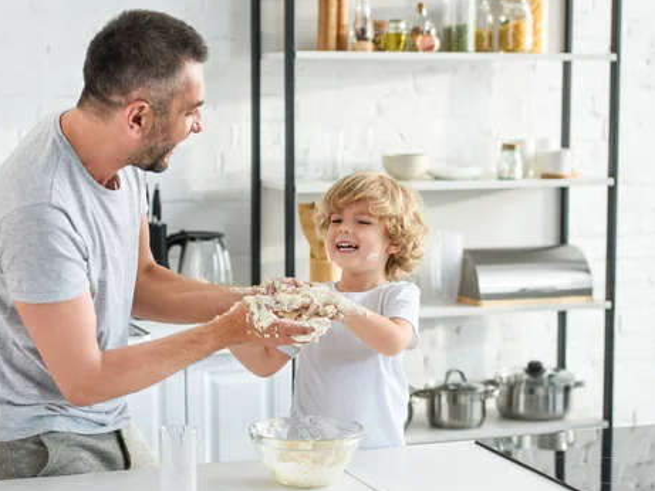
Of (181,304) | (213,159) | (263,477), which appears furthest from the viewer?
(213,159)

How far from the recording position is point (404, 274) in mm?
2986

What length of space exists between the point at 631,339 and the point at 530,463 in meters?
2.35

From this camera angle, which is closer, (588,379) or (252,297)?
(252,297)

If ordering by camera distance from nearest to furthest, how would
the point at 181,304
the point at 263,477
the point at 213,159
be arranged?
the point at 263,477 < the point at 181,304 < the point at 213,159

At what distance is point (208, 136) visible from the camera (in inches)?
155

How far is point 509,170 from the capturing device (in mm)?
3972

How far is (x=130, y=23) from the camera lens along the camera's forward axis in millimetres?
2207

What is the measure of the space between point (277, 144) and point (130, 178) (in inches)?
61.7

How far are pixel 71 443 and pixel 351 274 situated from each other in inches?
33.8

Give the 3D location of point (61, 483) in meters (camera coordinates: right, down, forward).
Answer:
(-0.47, 0.42, 2.16)

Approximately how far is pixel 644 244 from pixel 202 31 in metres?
1.78

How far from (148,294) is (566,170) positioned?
5.93ft

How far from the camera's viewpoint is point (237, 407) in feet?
11.6

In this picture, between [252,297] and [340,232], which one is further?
[340,232]

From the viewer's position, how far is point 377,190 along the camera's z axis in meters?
2.90

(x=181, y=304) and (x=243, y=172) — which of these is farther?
(x=243, y=172)

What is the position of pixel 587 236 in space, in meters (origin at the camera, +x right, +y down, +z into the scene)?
(0.93, -0.03, 4.43)

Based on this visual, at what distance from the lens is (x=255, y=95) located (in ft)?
12.8

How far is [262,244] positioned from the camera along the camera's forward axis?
4.02 m

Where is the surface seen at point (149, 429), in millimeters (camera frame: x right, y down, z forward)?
(-494, 512, 3420)

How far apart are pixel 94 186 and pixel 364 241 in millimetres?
795

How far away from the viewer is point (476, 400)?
3.95 metres
